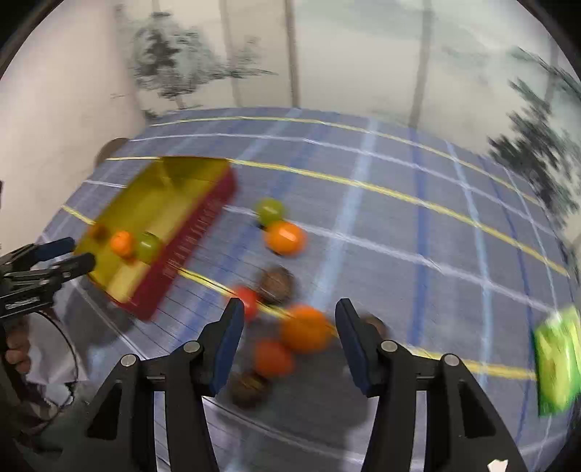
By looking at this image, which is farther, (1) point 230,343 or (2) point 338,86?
(2) point 338,86

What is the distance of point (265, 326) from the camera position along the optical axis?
0.651 ft

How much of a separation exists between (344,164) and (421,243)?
0.604 ft

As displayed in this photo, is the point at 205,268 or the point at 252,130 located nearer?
the point at 205,268

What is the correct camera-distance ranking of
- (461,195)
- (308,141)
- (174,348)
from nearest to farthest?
(174,348), (461,195), (308,141)

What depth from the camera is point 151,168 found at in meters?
0.323

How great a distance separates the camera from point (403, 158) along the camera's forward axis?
0.361m

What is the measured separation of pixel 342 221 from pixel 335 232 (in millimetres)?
22

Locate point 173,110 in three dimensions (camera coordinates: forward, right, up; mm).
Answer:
(1256, -845, 997)

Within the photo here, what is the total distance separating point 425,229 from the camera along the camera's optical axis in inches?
10.07

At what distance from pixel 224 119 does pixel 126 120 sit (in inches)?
60.54

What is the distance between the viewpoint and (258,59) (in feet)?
2.495

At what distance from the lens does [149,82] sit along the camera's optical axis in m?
1.066

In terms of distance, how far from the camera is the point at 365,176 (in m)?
0.327

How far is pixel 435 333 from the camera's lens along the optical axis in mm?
176

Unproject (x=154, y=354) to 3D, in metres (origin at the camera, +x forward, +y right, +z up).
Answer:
(0.180, -0.137, -0.110)

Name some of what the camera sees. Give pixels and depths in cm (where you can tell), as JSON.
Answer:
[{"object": "red fruit", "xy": [249, 301]}, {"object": "bright green packet", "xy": [557, 367]}, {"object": "green fruit", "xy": [271, 211], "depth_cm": 24.7}, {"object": "blue checked cloth", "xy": [399, 225], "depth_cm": 26.2}, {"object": "orange-red fruit", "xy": [272, 358], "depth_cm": 15.7}]

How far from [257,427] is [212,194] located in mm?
257
